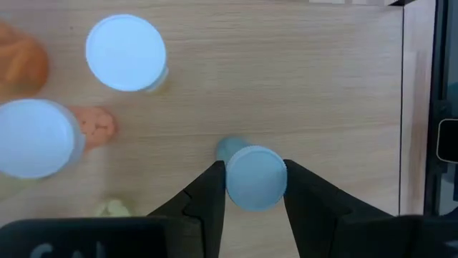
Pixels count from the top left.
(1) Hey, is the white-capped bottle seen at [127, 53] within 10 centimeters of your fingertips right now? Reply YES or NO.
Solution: YES
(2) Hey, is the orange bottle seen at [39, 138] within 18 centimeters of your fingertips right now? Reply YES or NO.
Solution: YES
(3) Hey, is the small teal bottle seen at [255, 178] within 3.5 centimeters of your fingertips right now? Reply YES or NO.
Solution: YES
